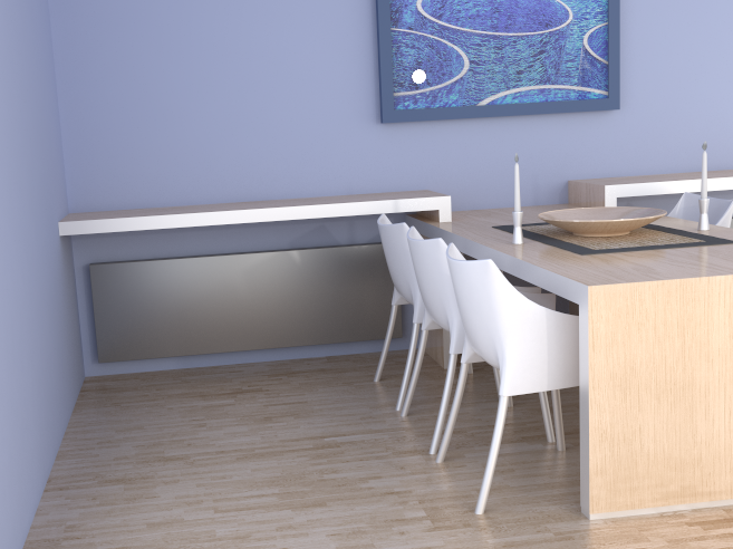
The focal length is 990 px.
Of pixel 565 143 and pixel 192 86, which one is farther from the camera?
pixel 565 143

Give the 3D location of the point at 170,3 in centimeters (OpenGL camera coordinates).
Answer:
(-96, 132, -480)

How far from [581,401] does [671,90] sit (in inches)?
113

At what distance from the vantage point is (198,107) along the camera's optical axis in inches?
193

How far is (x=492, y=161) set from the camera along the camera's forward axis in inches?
205

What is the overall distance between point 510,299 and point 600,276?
285 mm

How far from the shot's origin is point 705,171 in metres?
3.96

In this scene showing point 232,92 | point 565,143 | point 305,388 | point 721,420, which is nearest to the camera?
point 721,420

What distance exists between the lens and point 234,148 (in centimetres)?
496

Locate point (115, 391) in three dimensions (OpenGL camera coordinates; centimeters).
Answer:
(-121, -56, -469)

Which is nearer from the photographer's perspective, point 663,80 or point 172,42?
point 172,42

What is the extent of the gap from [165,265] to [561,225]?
6.64 feet

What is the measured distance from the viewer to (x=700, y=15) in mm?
5312

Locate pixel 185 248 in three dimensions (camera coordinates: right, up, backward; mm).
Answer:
(-919, 133, -4984)

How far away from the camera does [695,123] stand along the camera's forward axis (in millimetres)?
5398

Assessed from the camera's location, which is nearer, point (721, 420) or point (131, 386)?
point (721, 420)

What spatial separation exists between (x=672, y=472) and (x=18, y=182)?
236 cm

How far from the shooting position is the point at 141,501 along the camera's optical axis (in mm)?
3282

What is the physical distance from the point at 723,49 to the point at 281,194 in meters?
2.46

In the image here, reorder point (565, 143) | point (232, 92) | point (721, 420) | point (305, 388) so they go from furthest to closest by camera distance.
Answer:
point (565, 143), point (232, 92), point (305, 388), point (721, 420)

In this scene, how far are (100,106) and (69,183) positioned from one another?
0.41 meters

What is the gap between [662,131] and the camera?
211 inches

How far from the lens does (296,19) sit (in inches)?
194
